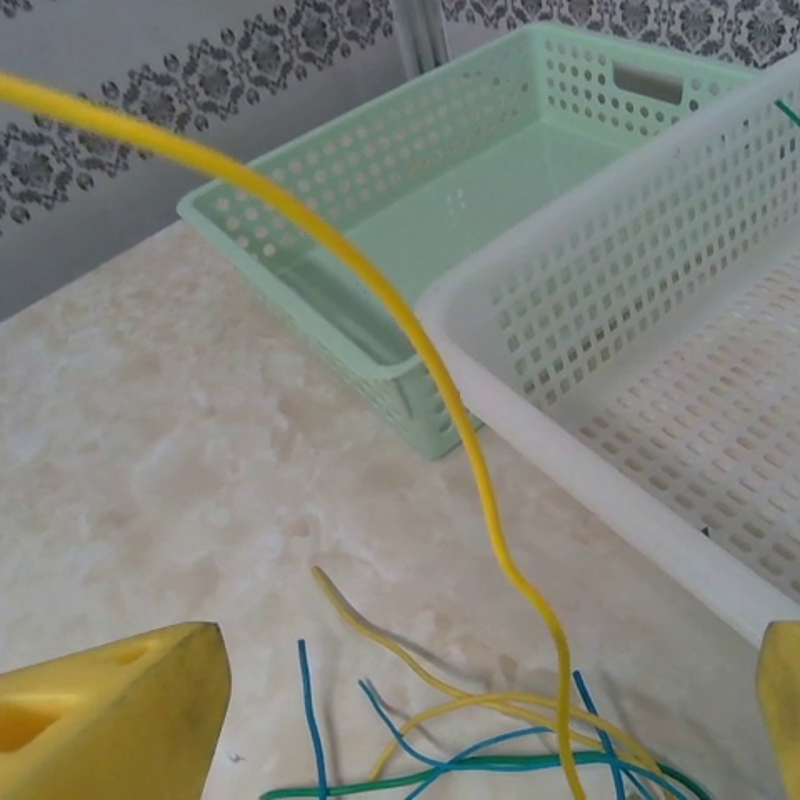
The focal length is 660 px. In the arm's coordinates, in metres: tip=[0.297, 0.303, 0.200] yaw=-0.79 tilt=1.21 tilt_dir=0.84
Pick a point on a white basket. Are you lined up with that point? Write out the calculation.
White basket: pixel (665, 337)
Going straight down, the gripper lands: below the picture
Gap right in the picture ≈ 0.076 m
Gap up in the picture ≈ 0.250 m
Picture right, in the arm's axes = (cos(yaw), sin(yaw)) = (cos(-0.79), sin(-0.79)) = (0.704, -0.710)
Picture up, in the arm's axes = (-sin(yaw), cos(yaw)) = (0.710, 0.704)
Move = gap right × picture right + gap up × picture up = 0.076 × (0.704, -0.710) + 0.250 × (0.710, 0.704) = (0.231, 0.122) m
Goal = tip + move = (0.297, 0.303) + (0.231, 0.122) = (0.528, 0.425) m
Distance to move = √(0.231² + 0.122²) = 0.261 m
Lined up (within 0.02 m)? 0.261 ≥ 0.02, so no
